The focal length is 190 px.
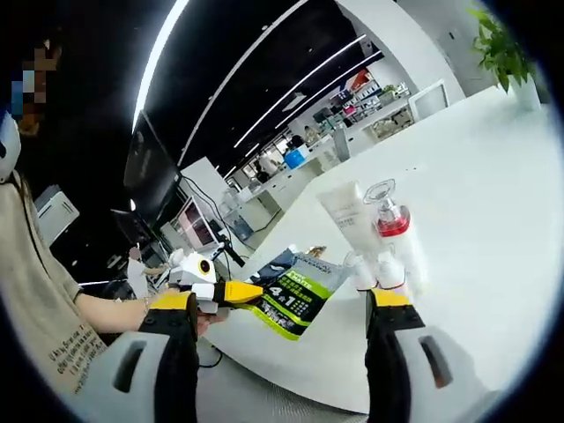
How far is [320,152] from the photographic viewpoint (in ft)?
8.704

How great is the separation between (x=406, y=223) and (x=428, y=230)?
0.171 m

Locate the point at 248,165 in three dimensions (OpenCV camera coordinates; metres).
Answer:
(-0.905, -1.344, 5.232)

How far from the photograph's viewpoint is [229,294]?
20.4cm

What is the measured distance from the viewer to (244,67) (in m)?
2.391

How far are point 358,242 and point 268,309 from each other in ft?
0.451

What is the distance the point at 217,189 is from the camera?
4.509 meters

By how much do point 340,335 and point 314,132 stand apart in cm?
536.1

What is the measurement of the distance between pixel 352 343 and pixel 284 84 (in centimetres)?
472.1

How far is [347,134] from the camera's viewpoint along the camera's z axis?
229.7 centimetres

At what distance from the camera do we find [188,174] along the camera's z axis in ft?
14.386

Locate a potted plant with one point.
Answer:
(502, 48)

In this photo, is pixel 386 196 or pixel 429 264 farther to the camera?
pixel 429 264

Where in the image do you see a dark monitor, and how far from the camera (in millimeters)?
(144, 172), 653 millimeters

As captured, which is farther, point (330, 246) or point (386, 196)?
point (330, 246)

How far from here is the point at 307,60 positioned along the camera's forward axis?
3.032m

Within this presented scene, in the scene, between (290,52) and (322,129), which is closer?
(290,52)

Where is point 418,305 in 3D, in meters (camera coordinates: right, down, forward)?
(0.185, 0.126, 0.173)

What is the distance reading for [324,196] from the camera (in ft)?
0.727
